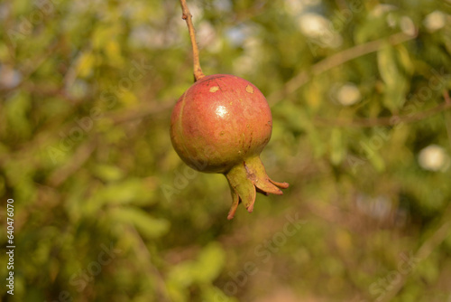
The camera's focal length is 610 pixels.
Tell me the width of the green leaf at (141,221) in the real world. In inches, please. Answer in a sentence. The real-world width of the green leaf at (141,221) is close to 0.7 inches.
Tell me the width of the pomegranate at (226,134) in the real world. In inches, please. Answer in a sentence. The real-world width of the pomegranate at (226,134) is close to 2.2 inches.
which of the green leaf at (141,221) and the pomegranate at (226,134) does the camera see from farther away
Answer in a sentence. From the camera's viewpoint, the farther of the green leaf at (141,221) and the pomegranate at (226,134) is the green leaf.
